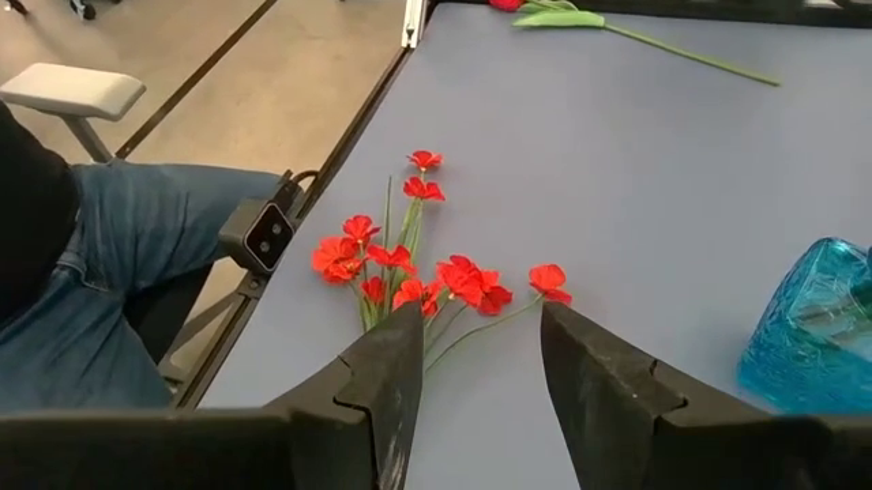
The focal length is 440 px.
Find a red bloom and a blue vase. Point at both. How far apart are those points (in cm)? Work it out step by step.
Red bloom: at (418, 189), depth ≈ 36.2 cm
Blue vase: at (807, 358), depth ≈ 21.0 cm
Gap in the image plane ≈ 21.9 cm
Depth gap = 36.2 − 21.0 = 15.2 cm
Distance = √(gap in the image plane² + depth gap²) = √(21.9² + 15.2²) = 26.7 cm
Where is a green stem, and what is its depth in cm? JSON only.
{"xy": [631, 34], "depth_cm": 48.9}
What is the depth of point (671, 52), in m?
0.465
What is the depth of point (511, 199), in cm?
37.7
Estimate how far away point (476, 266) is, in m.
0.321
